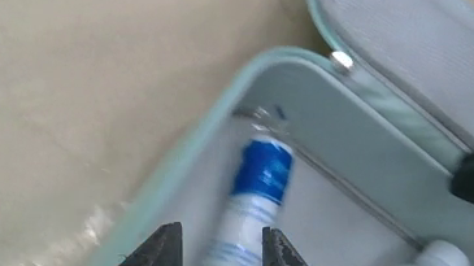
Question: Judging by the image, how wide do you think the blue label @ (x=261, y=175) is (cm)?
Answer: About 2.8 centimeters

Question: Looking at this photo, what's the depth of the blue label @ (x=261, y=175) (cm)?
Answer: About 28.8 centimeters

